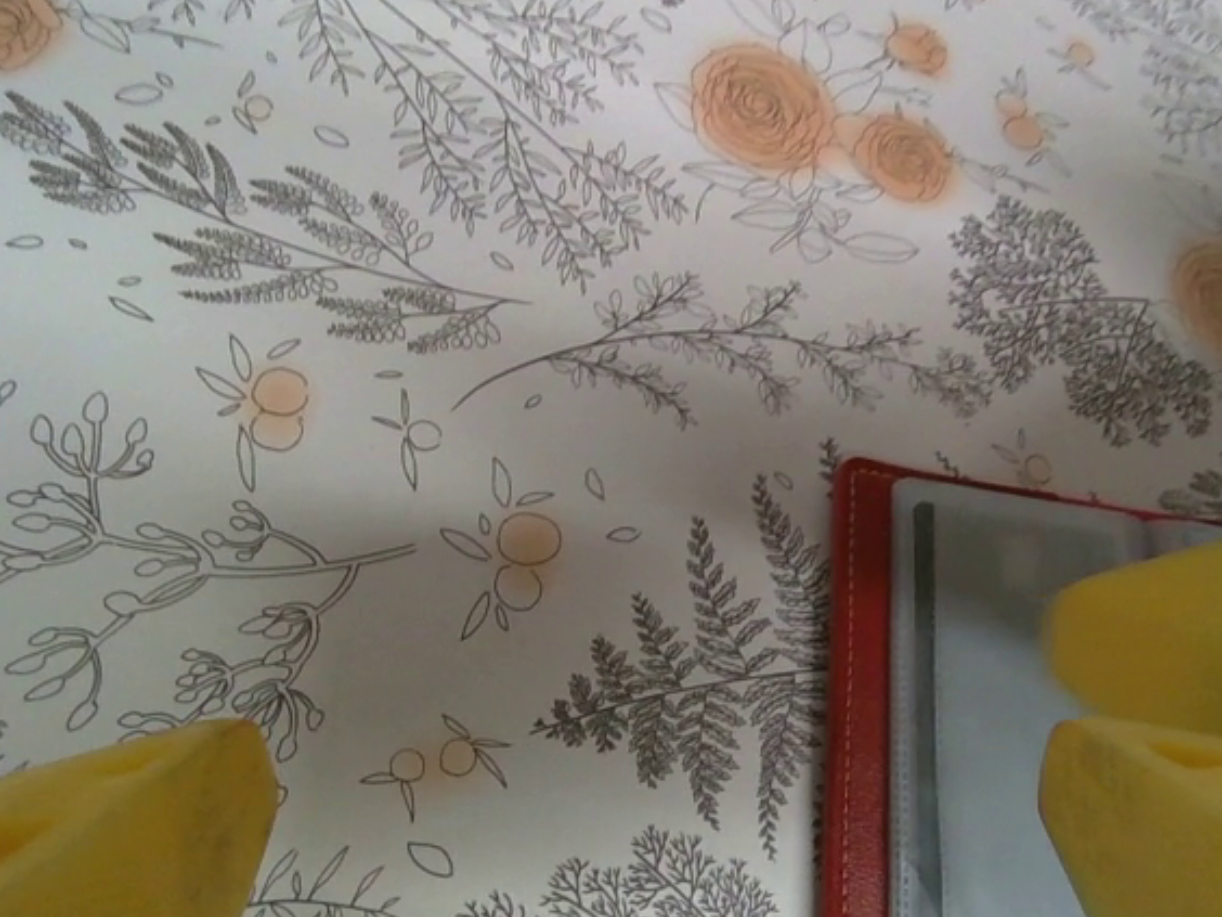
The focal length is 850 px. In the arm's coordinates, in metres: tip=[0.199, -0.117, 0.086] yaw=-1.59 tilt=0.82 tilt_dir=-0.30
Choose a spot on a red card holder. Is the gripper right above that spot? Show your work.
Red card holder: at (854, 881)
Spot straight below the gripper: (575, 744)
Offset right in the picture ≈ 0.054 m
Offset up in the picture ≈ -0.026 m
Picture right, in the arm's axes = (cos(yaw), sin(yaw)) = (cos(-1.59), sin(-1.59)) = (-0.019, -1.000)
Picture up, in the arm's axes = (-sin(yaw), cos(yaw)) = (1.000, -0.019)
Move = offset right × picture right + offset up × picture up = 0.054 × (-0.019, -1.000) + (-0.026) × (1.000, -0.019) = (-0.027, -0.054) m
Goal = tip + move = (0.199, -0.117) + (-0.027, -0.054) = (0.172, -0.171) m
Distance to move = √((-0.027)² + (-0.054)²) = 0.060 m
Lined up (within 0.02 m)? 0.060 ≥ 0.02, so no
